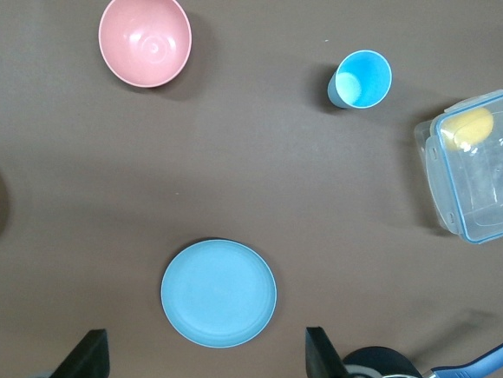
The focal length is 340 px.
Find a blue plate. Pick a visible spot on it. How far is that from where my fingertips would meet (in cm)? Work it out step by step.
Where the fingertips would meet: pixel (208, 332), depth ≈ 16.4 cm
Blue plate: pixel (220, 295), depth ≈ 60.3 cm
Ahead = object depth - fingertip depth = 60.3 - 16.4 = 43.9 cm
Right of the fingertips ≈ -0.6 cm
Down from the fingertips ≈ 9.3 cm
Total distance = √(ahead² + right² + down²) = √(43.9² + (-0.6)² + 9.3²) = 44.9 cm
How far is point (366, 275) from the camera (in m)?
0.592
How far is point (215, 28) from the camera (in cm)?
52.7
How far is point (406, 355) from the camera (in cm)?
61.8
